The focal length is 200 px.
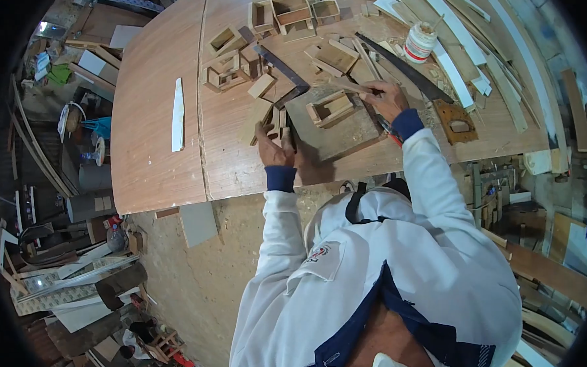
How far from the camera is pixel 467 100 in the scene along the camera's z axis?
0.39 metres

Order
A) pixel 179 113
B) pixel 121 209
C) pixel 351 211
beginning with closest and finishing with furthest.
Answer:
pixel 351 211, pixel 179 113, pixel 121 209

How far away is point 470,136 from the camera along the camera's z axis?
15.85 inches

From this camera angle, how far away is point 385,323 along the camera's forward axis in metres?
0.15

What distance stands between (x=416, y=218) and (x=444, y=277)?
22.6 cm

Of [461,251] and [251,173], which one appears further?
[251,173]

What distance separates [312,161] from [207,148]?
36.1cm

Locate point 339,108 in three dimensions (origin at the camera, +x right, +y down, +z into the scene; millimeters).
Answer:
(110, -182, 459)

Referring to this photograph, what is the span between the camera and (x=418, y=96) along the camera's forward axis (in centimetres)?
44.9

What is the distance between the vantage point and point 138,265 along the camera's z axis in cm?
195.8

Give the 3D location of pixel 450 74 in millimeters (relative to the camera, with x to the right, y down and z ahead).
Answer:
(447, -319, 391)

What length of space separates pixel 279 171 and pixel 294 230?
0.13 meters

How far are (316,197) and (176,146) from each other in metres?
0.93

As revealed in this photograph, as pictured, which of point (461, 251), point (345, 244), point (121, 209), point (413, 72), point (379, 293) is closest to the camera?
point (379, 293)

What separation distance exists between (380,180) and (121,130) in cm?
160.8

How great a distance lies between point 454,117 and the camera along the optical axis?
0.41 metres

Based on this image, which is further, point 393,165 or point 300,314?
point 393,165

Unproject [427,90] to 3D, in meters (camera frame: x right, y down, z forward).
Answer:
(0.377, -0.270, 0.444)

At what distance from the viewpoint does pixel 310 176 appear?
0.56 m

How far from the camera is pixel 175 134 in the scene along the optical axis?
2.186ft

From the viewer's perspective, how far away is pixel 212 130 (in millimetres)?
632

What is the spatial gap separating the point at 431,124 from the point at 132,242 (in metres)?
2.62
